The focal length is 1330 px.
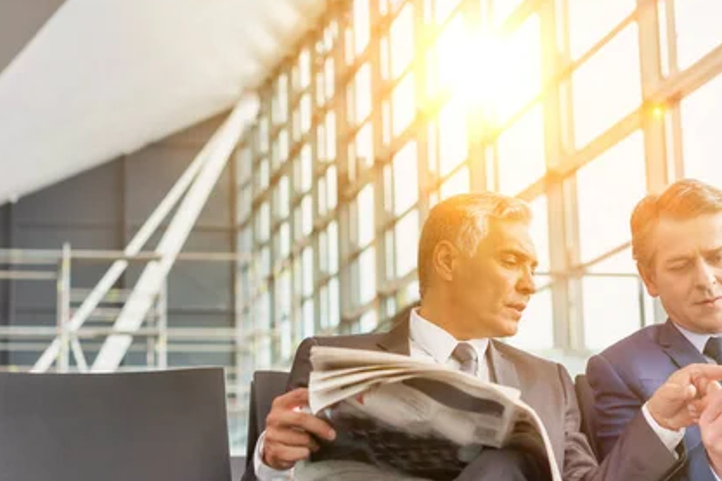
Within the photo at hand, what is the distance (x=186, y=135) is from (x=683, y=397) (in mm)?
17625

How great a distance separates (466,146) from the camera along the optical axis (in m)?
10.8

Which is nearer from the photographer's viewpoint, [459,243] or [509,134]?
[459,243]

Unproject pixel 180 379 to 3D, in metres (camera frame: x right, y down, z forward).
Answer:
(-0.36, 0.28, 2.67)

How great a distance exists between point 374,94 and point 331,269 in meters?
2.54

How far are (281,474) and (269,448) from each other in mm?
172

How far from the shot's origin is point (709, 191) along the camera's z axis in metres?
2.25

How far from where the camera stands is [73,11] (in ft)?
36.9

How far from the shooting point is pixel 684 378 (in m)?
1.92

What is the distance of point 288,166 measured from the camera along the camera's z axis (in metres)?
17.2

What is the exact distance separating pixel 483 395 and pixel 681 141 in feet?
20.2

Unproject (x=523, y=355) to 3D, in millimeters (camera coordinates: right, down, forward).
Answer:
(299, 211, 2435)

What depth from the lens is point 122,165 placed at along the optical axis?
18906 millimetres

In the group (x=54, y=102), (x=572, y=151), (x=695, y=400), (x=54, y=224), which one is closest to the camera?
(x=695, y=400)

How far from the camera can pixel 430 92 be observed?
1177 centimetres

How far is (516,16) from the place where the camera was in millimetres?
9940

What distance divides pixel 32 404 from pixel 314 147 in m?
13.4

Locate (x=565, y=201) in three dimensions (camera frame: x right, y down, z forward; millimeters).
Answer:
(1402, -268, 9115)

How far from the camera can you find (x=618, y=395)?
228cm

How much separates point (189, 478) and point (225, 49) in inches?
561

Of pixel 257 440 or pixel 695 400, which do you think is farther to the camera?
pixel 257 440

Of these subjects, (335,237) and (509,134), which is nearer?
(509,134)

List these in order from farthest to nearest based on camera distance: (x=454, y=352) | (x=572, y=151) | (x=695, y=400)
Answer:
1. (x=572, y=151)
2. (x=454, y=352)
3. (x=695, y=400)
